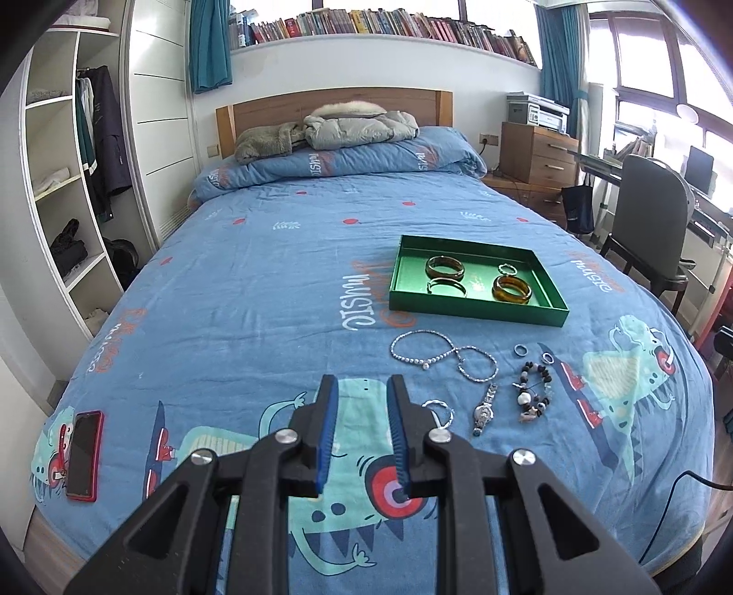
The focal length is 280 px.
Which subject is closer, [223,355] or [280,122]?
[223,355]

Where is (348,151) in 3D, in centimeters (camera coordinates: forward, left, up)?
(123.4, 7.1, 77.3)

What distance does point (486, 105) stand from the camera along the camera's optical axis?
1528mm

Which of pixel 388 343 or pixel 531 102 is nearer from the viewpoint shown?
pixel 388 343

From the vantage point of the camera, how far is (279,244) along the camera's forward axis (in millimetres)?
654

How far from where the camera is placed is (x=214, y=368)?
13.96 inches

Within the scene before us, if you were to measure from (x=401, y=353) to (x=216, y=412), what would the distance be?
0.251 m

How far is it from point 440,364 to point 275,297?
0.977 ft

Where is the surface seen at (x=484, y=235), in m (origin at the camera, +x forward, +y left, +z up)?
(0.674, -0.321, 0.191)

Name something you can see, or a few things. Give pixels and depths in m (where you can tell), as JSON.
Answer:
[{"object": "watch", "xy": [484, 410], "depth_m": 0.289}, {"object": "bead bracelet", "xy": [532, 394]}, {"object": "silver bangle", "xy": [447, 287]}, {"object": "green tray", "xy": [477, 309], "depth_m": 0.400}, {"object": "silver necklace", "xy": [422, 350]}, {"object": "wooden dresser", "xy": [536, 154], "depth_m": 1.413}]

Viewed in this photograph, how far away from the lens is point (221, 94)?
4.208 feet

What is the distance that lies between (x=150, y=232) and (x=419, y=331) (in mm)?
1451

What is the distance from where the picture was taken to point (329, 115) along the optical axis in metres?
1.233

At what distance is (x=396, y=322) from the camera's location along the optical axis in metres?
0.408

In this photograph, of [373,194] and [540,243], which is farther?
[373,194]

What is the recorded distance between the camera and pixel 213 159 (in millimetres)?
1563

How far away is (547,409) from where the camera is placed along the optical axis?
0.909ft

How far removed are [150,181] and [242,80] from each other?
3.022 ft
